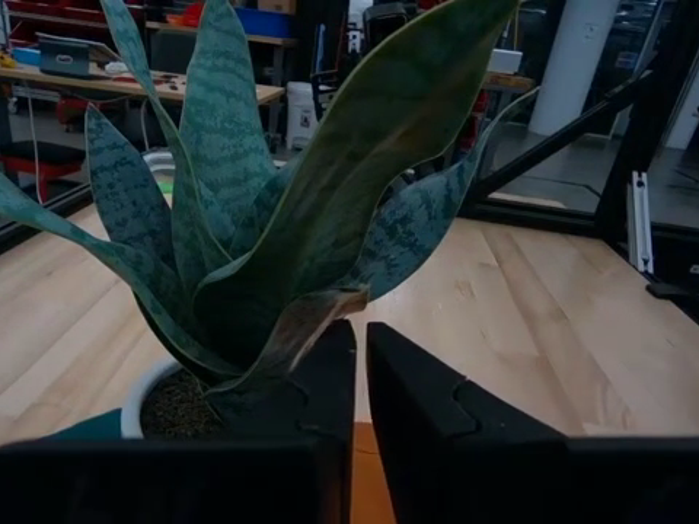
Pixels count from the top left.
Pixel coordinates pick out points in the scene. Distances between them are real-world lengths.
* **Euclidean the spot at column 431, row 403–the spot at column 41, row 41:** 2705 millimeters
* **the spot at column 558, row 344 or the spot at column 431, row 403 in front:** The spot at column 431, row 403
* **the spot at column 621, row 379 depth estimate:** 404 millimeters
